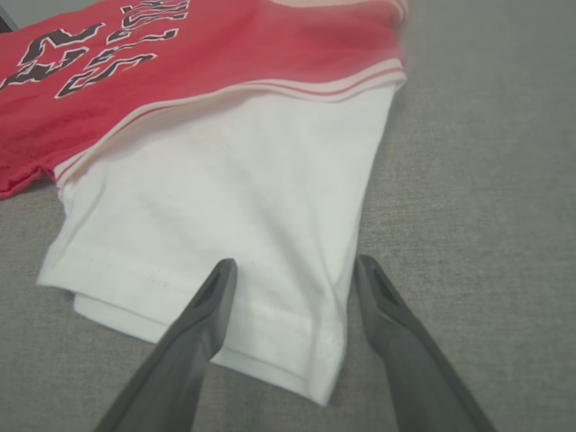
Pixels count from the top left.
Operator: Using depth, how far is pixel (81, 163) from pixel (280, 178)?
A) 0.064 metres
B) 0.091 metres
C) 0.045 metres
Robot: B
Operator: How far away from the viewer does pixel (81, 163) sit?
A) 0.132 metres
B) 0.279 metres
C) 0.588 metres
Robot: A
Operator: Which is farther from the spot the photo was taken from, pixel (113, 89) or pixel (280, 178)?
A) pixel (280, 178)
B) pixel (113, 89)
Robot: B
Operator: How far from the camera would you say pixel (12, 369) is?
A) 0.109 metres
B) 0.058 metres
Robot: A
